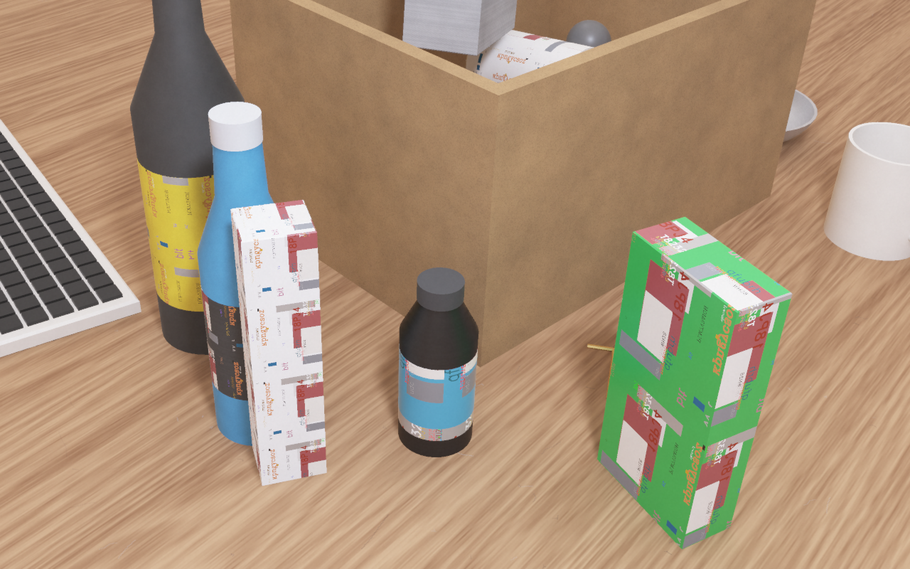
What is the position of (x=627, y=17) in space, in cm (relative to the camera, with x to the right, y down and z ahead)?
(17.2, -26.6, 105.9)

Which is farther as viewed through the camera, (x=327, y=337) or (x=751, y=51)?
(x=751, y=51)

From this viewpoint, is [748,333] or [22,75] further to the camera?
[22,75]

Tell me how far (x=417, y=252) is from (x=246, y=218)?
0.218 m

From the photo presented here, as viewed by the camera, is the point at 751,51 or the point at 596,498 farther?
the point at 751,51

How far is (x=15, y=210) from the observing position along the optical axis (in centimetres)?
92.4

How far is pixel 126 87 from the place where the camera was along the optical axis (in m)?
1.178

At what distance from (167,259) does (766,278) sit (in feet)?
1.352

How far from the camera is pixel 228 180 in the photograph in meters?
0.619

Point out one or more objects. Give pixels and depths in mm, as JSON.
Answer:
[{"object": "bottle", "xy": [437, 367], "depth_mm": 670}]

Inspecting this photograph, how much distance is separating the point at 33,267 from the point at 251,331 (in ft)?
1.068

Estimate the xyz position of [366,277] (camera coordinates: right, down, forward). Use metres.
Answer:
(-0.072, -0.005, 0.863)

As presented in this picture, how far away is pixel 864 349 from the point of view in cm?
83.2

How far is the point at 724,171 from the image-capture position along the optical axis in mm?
940

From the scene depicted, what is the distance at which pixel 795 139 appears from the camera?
1.136 meters

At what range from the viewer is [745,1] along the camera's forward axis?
0.837 meters

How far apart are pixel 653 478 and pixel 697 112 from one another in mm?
334

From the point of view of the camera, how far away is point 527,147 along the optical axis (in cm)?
71.7
